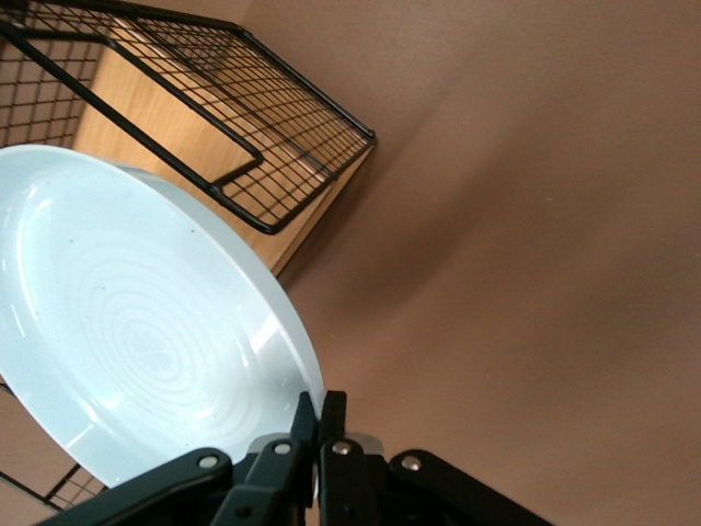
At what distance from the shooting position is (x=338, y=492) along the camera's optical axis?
3.63 inches

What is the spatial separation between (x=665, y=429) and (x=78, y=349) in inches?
21.69

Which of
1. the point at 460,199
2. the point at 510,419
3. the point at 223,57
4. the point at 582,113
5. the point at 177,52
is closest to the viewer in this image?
the point at 177,52

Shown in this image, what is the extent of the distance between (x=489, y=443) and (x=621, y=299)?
23.5 cm

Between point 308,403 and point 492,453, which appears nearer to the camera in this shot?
point 308,403

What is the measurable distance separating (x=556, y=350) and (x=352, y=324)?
0.722 feet

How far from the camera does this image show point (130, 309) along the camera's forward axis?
17.0 cm

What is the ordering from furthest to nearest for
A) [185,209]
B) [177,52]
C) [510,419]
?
[510,419] → [177,52] → [185,209]

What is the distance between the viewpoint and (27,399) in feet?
0.620

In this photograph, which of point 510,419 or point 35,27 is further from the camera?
point 510,419

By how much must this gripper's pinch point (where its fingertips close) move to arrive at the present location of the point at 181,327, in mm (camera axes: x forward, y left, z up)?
(3, 57, 35)

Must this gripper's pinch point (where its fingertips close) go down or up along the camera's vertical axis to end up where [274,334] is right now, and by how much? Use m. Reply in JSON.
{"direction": "up", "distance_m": 0.034}

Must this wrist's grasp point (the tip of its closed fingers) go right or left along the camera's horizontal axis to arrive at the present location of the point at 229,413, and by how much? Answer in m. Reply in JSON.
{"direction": "left", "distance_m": 0.041}

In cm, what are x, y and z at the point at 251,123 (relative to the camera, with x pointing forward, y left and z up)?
(23.6, 5.7, 7.9)

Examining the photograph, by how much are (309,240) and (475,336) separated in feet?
0.677

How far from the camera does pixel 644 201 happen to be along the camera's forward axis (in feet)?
1.193

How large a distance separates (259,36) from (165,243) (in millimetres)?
299

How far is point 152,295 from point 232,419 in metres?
0.061

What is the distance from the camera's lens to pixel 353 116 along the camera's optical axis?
0.385 m

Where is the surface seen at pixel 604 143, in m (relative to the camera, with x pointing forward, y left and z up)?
(0.352, -0.210, 0.102)

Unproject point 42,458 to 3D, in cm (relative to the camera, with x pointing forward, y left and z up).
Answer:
(73.7, 54.6, -34.0)

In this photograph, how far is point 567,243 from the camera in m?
0.393

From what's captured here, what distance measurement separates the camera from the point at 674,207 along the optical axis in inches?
14.21

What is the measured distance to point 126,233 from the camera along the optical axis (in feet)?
0.498

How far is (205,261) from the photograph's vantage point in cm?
14.8

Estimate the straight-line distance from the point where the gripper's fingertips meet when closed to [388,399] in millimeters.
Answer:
376

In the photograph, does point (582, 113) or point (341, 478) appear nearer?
point (341, 478)
